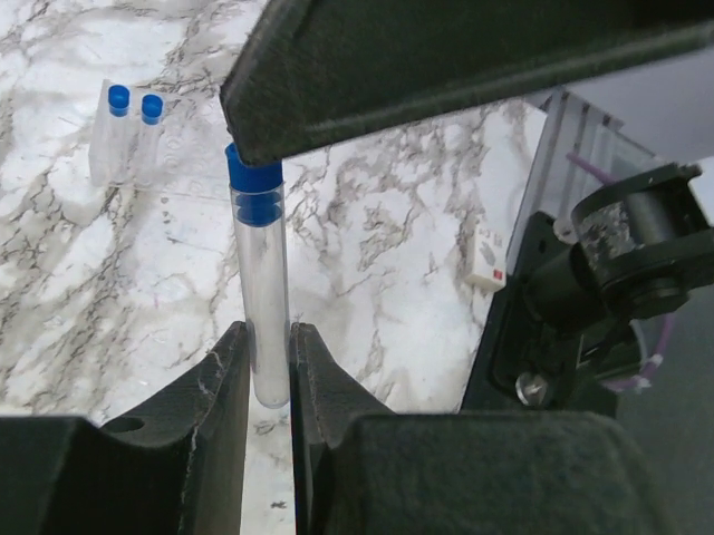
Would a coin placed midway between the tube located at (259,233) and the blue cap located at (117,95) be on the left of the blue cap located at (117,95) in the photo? no
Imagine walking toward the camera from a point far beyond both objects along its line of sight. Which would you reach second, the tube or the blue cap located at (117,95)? the tube
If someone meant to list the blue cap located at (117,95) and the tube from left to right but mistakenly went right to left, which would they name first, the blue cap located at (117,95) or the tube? the tube
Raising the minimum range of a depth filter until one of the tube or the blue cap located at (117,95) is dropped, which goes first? the tube
